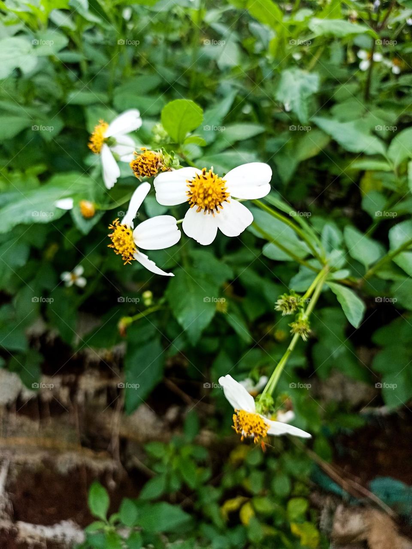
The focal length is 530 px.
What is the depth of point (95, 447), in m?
0.243
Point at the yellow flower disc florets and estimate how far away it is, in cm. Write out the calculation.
Pixel: (207, 192)
Edges: (197, 173), (218, 213)
Apparent span = √((218 - 197)² + (213 - 173)²) = 45 px
Physical span ≈ 1.1 cm
Depth = focal length × physical span / apparent span = 530 × 1.1 / 45 = 13.0 cm
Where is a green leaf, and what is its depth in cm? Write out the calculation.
Pixel: (192, 301)
Edges: (188, 267), (195, 342)
Apparent span = √((195 - 188)² + (342 - 267)²) = 75 px
Physical span ≈ 2.5 cm
Depth = focal length × physical span / apparent span = 530 × 2.5 / 75 = 17.7 cm
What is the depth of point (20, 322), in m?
0.214
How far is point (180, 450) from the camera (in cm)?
22.0
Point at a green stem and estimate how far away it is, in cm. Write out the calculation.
Pixel: (297, 336)
Edges: (265, 393), (326, 265)
Apparent span = √((326 - 265)² + (393 - 265)²) = 142 px
Physical span ≈ 3.9 cm
Depth = focal length × physical span / apparent span = 530 × 3.9 / 142 = 14.6 cm
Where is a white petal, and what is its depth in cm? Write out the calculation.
Pixel: (249, 180)
Edges: (226, 185), (271, 175)
Apparent span = √((271 - 226)² + (185 - 175)²) = 46 px
Physical span ≈ 1.2 cm
Depth = focal length × physical span / apparent span = 530 × 1.2 / 46 = 13.8 cm
